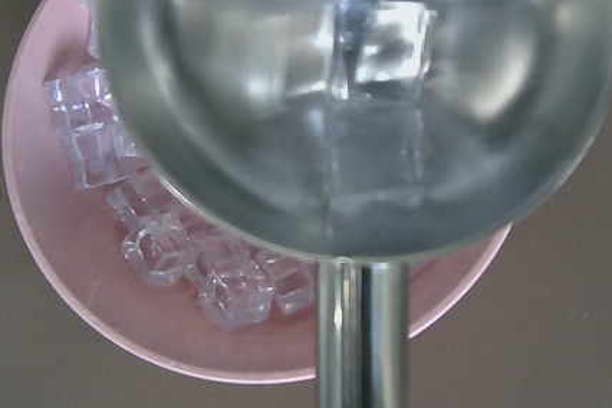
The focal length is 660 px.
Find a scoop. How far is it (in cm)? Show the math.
Location: (362, 12)
Endpoints: (153, 159), (578, 159)
Apparent span = 578 - 153 = 425 px
Physical span ≈ 7.8 cm
Depth = focal length · physical span / apparent span = 660 · 7.8 / 425 = 12.1 cm
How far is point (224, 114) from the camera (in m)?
0.127
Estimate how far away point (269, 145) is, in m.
0.126
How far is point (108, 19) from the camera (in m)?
0.126
